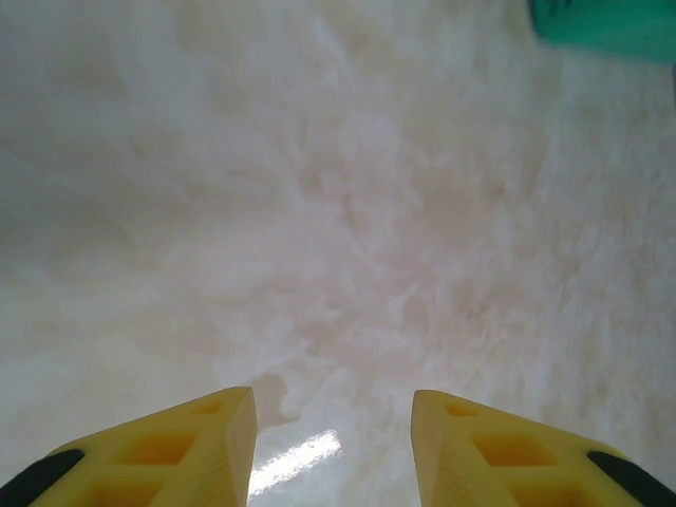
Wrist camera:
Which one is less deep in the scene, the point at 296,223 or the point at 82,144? the point at 82,144
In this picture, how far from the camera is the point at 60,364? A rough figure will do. 6 inches
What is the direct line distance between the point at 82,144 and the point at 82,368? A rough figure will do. 3 inches
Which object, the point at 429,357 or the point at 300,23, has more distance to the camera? the point at 429,357
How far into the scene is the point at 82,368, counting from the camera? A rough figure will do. 6 inches
